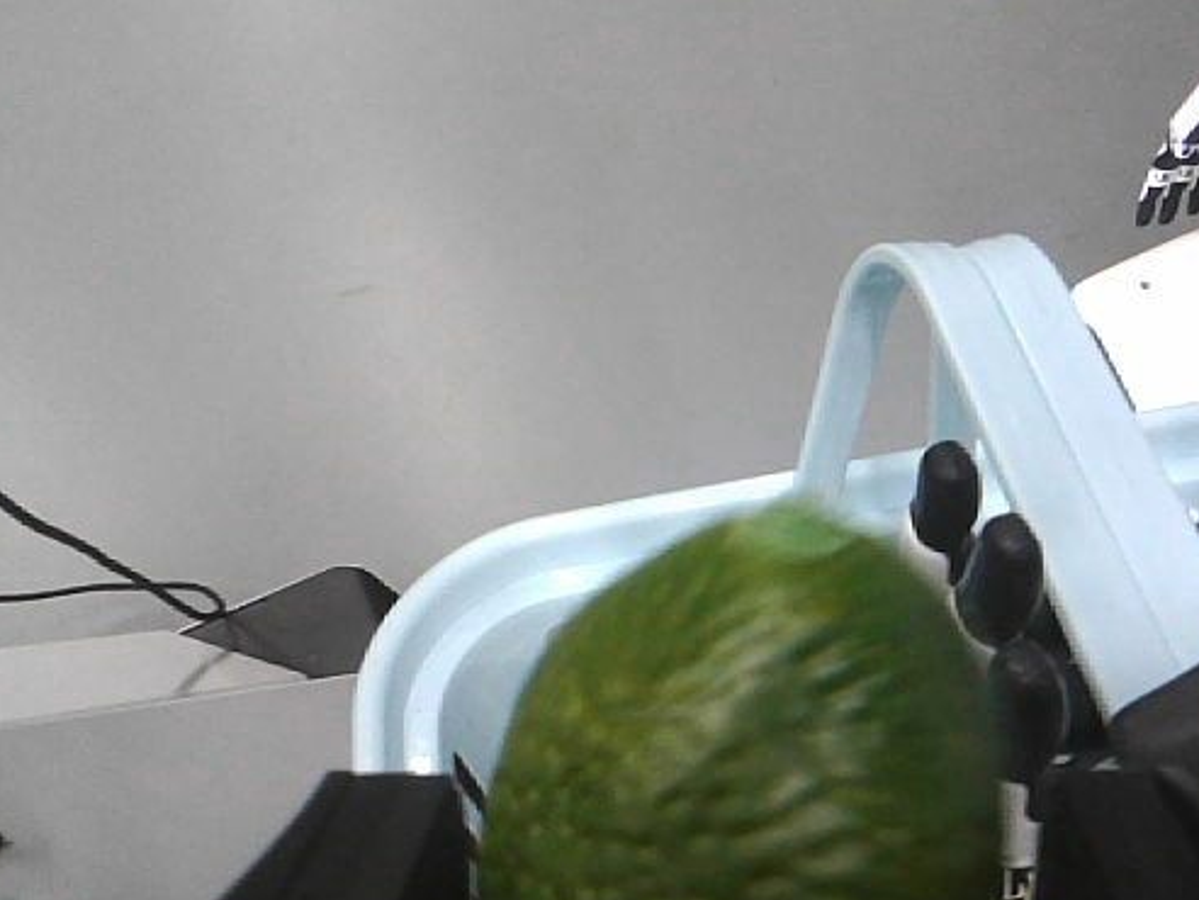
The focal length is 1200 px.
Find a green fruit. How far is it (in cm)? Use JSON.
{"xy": [740, 845], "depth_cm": 9.9}
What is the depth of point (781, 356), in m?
1.170
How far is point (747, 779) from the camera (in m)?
0.101
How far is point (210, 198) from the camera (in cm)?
114.9
